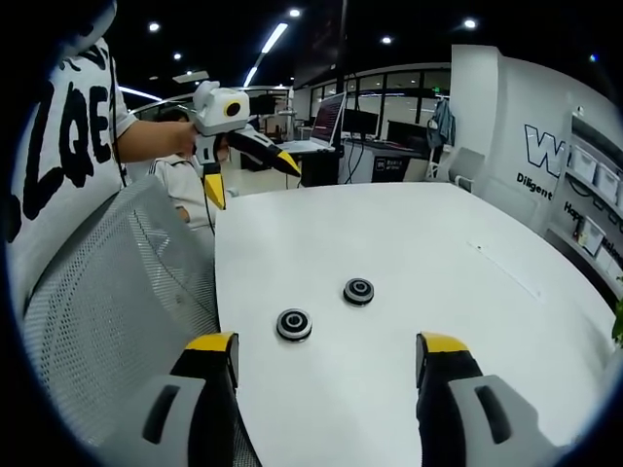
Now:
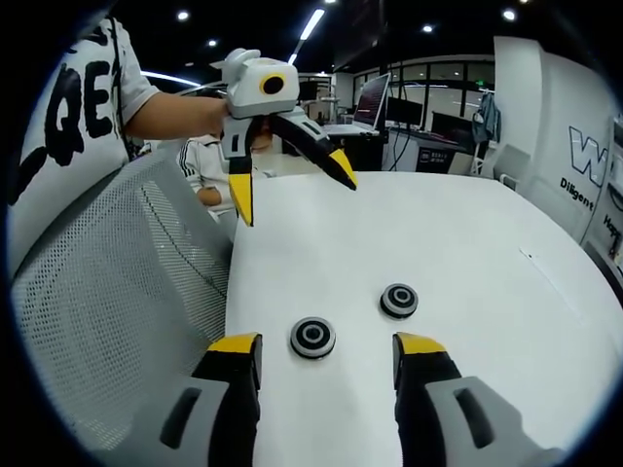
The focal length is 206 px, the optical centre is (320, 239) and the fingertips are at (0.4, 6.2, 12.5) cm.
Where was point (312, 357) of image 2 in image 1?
[295, 339]
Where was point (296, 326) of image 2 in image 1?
[280, 316]
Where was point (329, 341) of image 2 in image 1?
[307, 326]
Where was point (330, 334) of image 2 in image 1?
[307, 320]
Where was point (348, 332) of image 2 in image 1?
[320, 318]
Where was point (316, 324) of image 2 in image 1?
[296, 313]
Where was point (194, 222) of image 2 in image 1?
[178, 238]
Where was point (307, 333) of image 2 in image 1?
[289, 320]
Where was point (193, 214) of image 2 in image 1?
[177, 231]
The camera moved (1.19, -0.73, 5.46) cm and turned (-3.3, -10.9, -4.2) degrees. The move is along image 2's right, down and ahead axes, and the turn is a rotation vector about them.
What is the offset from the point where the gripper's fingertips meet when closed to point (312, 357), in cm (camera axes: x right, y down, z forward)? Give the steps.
In image 1: (295, 339)
Lens distortion: too large to triangulate
Estimated depth: about 16.4 cm
Right of the camera: about -0.7 cm
Down from the camera: about 10.7 cm
Offset = (right, down, depth) - fingertips = (-0.7, 10.7, 16.4) - (0.4, 6.2, 12.5) = (-1.1, 4.5, 3.9) cm
Is that point where the fingertips would close? no
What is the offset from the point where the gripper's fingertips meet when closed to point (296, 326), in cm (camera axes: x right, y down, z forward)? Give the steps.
In image 1: (280, 316)
Lens distortion: small
Without the rotation = (280, 316) rotated by (3.3, 10.9, 4.2) degrees = (315, 300)
Disparity in y = 300 - 326 = -26 px
Pixels from centre = 300 - 239 = 61 px
Depth = (focal length * move down - pixels from centre * move ahead) / disparity = (206 * (-0.73) - 61 * 5.46) / (-26) = (-150.38 - 333.06) / (-26) = -483.44 / (-26) = 18.6 cm
Right of the camera: about -2.4 cm
Down from the camera: about 8.4 cm
Offset = (right, down, depth) - fingertips = (-2.4, 8.4, 18.6) - (0.4, 6.2, 12.5) = (-2.8, 2.2, 6.1) cm
Is that point where the fingertips would close? no
